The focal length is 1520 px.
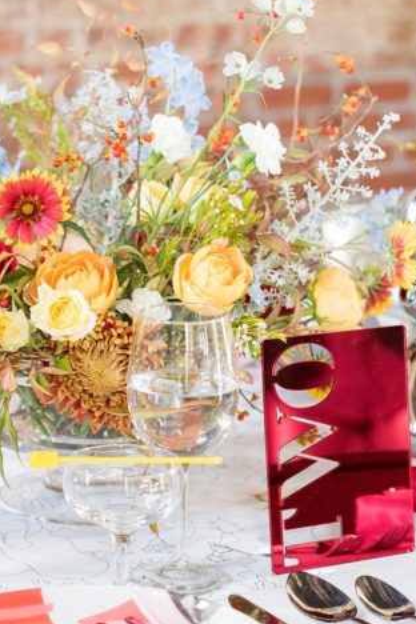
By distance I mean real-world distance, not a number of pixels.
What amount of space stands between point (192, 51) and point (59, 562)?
2313 mm

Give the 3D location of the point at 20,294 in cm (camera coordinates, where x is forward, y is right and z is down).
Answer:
(145, -18, -2)

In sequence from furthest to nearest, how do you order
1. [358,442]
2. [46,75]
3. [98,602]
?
[46,75]
[358,442]
[98,602]

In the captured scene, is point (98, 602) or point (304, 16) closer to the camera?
point (98, 602)

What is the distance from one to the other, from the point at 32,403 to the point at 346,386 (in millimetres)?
313

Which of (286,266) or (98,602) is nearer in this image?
(98,602)

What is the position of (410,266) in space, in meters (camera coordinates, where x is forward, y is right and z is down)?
(1.59, 0.21, -0.05)

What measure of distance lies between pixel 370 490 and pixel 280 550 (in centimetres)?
11

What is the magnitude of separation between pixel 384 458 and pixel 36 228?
39cm

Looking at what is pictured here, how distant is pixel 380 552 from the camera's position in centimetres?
142

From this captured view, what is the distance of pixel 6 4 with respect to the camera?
330 cm

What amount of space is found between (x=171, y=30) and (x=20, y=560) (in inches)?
89.6

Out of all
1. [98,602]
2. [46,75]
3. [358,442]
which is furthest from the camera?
[46,75]

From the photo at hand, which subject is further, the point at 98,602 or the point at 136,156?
the point at 136,156

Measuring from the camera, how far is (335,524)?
1427mm

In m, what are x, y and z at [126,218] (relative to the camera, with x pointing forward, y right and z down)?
(1.51, -0.08, -0.09)

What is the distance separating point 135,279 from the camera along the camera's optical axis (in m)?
1.50

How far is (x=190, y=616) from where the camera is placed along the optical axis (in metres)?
1.17

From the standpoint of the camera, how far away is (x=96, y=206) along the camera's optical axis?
1538 mm

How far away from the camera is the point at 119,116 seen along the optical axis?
1571 mm

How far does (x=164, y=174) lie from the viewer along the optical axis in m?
1.56

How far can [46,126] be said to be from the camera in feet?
5.24

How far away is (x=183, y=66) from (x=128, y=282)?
222mm
